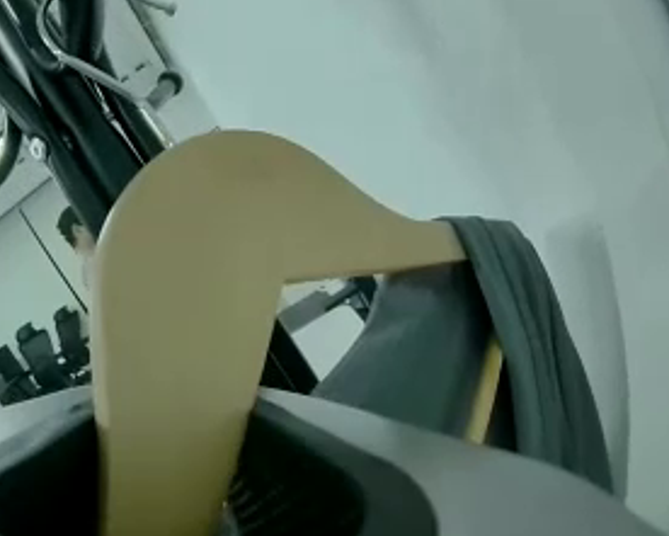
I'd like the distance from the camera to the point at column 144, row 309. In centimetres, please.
about 7.9cm
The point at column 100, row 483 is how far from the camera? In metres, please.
about 0.078m
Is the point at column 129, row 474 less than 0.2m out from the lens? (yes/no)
yes
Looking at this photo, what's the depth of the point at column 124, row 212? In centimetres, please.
about 7.5cm
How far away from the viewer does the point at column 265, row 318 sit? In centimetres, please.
about 9.9cm
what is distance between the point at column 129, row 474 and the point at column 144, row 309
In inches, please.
about 1.8in
